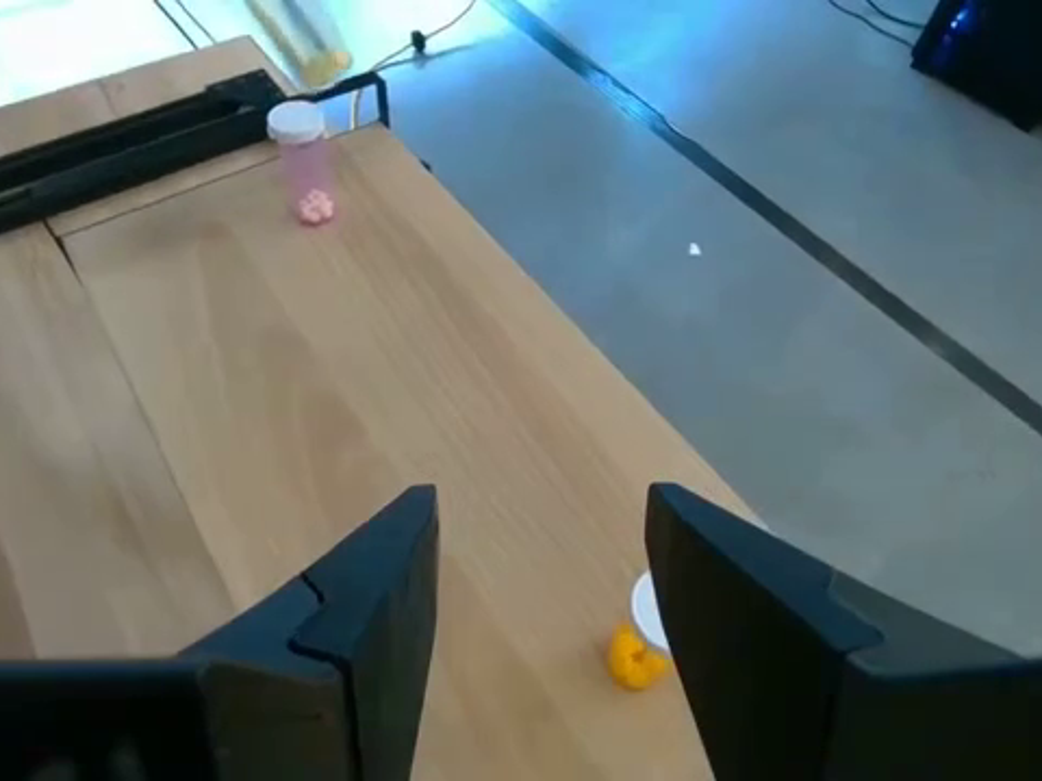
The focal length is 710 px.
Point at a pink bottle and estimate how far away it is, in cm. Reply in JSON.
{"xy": [296, 118], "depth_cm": 33.9}
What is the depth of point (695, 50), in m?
2.290
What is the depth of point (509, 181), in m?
1.899
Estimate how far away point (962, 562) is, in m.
1.320
